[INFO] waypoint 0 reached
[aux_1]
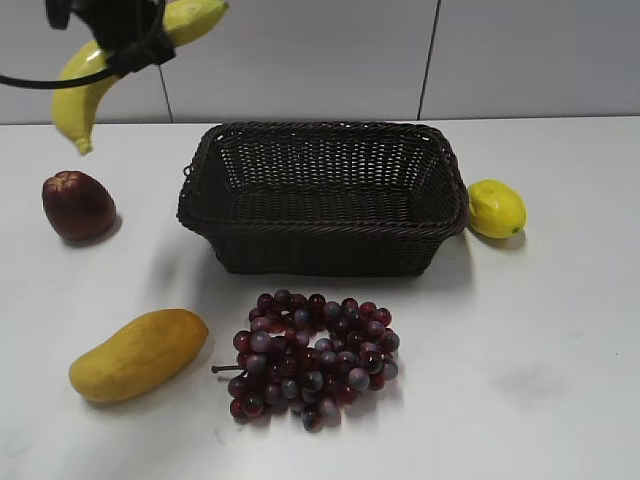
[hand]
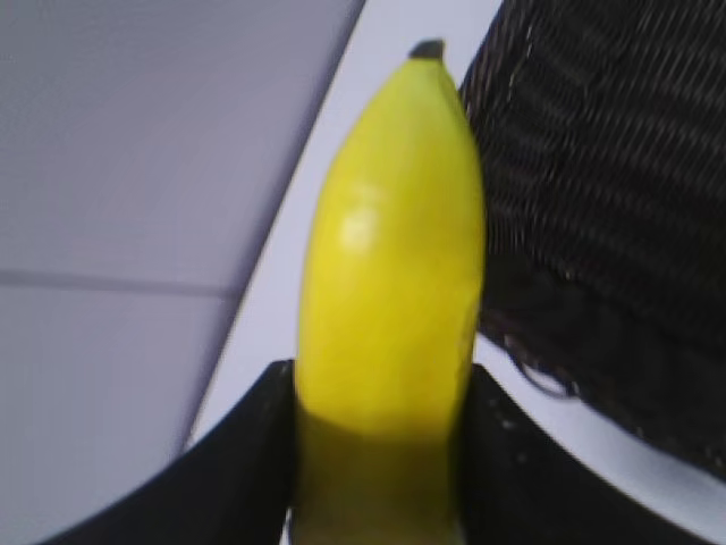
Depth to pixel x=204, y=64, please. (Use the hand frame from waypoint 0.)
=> roughly 380 mm
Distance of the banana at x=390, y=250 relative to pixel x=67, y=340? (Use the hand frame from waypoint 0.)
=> roughly 388 mm
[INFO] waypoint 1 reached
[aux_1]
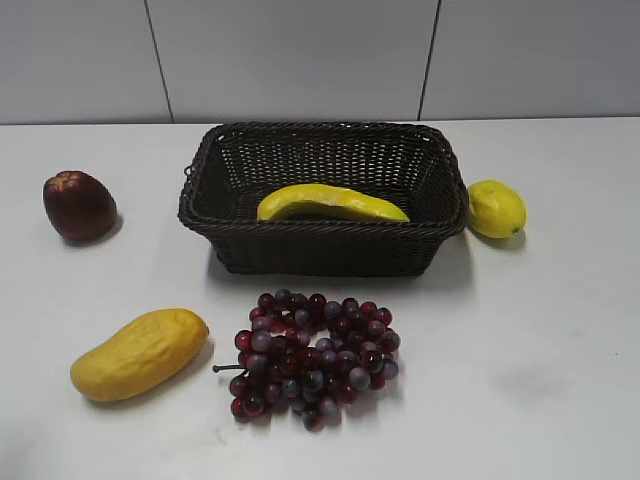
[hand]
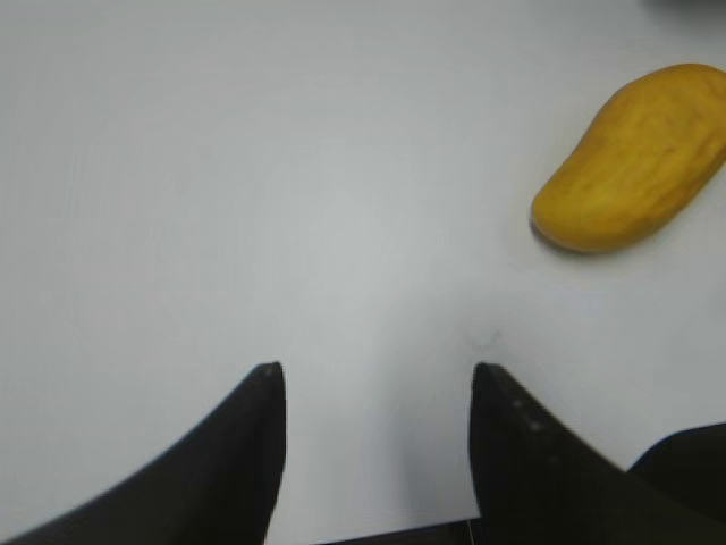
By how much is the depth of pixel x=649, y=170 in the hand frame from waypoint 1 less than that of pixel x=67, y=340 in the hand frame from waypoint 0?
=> 153 mm
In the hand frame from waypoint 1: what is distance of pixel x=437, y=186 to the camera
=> roughly 299 mm
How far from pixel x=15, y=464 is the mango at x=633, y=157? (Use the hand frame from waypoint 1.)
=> roughly 331 mm
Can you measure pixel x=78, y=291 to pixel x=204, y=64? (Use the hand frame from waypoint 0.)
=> roughly 180 mm
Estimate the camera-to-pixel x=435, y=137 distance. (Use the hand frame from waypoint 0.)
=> roughly 85 mm
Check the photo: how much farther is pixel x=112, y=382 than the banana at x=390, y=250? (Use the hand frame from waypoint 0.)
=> roughly 351 mm
